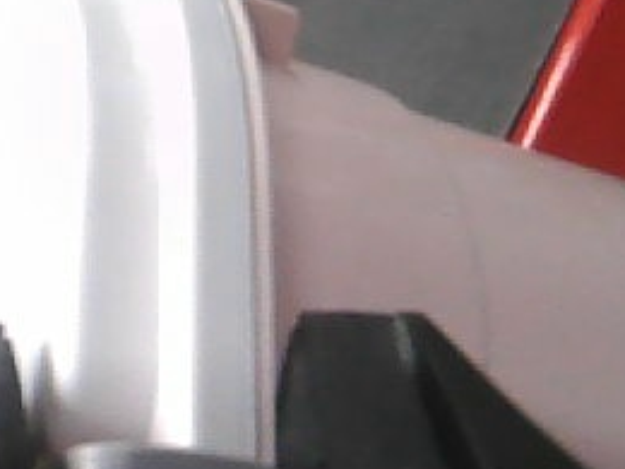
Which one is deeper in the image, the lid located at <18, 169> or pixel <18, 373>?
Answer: lid located at <18, 169>
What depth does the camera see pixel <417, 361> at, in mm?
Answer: 105
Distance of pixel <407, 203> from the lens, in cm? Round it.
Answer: 16
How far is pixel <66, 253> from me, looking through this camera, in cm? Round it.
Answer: 13
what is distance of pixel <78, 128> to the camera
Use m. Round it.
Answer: 0.14
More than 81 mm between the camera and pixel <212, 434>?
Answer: yep
